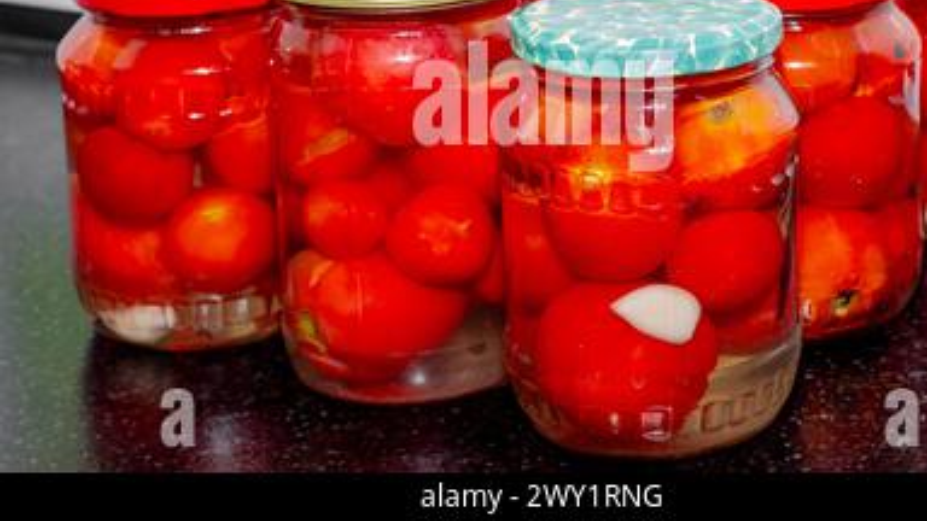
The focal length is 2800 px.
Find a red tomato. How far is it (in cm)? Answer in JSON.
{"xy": [619, 367], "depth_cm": 92.3}
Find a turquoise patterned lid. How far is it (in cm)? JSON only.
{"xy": [645, 30], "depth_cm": 91.1}
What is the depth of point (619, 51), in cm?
89.5
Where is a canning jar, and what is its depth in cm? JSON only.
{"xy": [653, 220], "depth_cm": 91.8}
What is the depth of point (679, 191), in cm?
92.1
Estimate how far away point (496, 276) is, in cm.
98.4
